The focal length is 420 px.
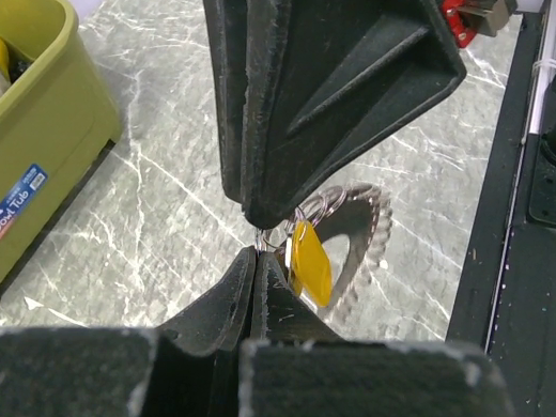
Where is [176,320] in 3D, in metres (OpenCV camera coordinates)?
(-0.021, 0.023, 0.087)

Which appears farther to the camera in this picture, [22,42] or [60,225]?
[22,42]

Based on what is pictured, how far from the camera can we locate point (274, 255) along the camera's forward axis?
0.461 feet

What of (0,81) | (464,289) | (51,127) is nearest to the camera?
(464,289)

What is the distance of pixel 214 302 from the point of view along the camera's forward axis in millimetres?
96

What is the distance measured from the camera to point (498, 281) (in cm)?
39.7

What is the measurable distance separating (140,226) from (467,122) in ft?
1.340

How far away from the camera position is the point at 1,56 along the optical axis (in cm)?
55.0

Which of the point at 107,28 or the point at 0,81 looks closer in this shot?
the point at 0,81

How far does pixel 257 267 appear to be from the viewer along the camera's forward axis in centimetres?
12.5

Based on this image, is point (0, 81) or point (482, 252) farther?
point (0, 81)

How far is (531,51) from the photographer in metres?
0.548

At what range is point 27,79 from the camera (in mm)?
400

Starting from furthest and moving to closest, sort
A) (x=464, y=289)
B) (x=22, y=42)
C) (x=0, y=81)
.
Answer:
1. (x=22, y=42)
2. (x=0, y=81)
3. (x=464, y=289)

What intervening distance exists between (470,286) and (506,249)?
0.054 meters

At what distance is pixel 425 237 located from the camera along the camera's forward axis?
431mm

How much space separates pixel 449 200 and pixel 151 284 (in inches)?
13.14

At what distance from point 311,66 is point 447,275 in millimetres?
350

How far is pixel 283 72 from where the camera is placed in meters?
0.106

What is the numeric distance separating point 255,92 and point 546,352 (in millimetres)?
375

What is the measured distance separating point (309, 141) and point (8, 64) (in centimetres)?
61.3

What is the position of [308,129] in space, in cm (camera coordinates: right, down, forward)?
(0.9, -2.3, 12.1)

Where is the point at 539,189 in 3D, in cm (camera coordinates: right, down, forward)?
(26.9, -1.9, 42.8)
